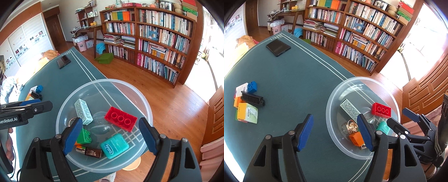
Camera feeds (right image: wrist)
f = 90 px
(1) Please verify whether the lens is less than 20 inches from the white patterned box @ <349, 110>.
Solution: yes
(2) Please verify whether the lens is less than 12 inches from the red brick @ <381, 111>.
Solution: yes
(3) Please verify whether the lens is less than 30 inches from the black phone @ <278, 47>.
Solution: yes
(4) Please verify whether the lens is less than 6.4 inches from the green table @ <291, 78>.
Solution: no
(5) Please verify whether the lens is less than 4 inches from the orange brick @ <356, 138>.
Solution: no
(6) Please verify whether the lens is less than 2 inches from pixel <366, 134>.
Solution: no
